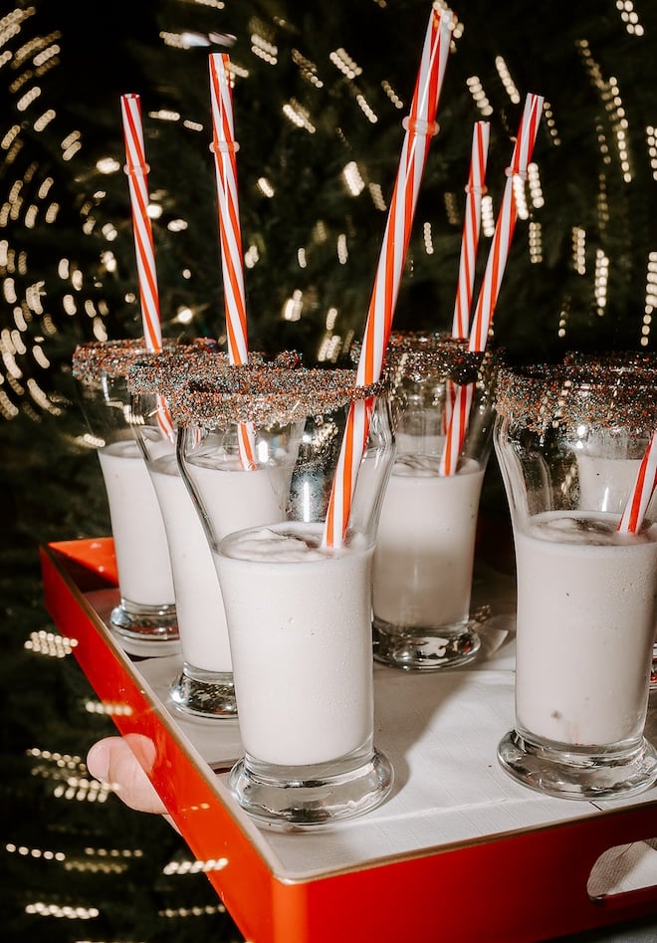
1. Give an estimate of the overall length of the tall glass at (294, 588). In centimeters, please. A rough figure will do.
I make the tall glass at (294, 588) about 15 cm.
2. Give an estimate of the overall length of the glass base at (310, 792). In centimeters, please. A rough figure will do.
I make the glass base at (310, 792) about 5 cm.
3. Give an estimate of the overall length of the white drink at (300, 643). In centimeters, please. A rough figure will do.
I make the white drink at (300, 643) about 8 cm.
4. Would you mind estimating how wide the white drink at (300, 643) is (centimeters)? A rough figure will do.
The white drink at (300, 643): about 5 cm.
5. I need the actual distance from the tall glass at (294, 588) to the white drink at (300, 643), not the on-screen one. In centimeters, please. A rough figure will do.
Roughly 2 cm in a straight line.
